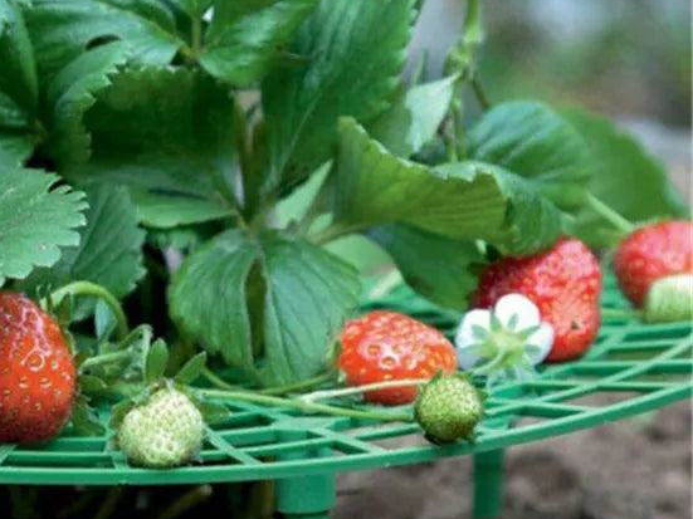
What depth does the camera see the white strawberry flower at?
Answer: 26.8 inches
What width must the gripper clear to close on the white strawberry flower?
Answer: 0.9 inches
